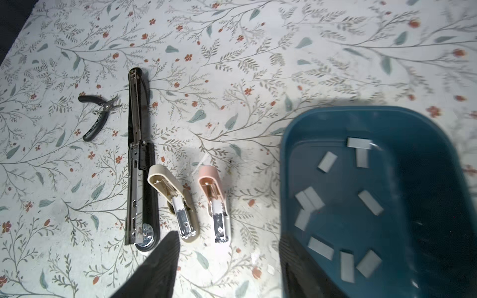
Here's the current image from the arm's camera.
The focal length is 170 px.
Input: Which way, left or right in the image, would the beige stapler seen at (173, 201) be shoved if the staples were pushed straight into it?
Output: left
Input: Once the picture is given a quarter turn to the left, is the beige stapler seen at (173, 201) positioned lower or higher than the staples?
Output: lower
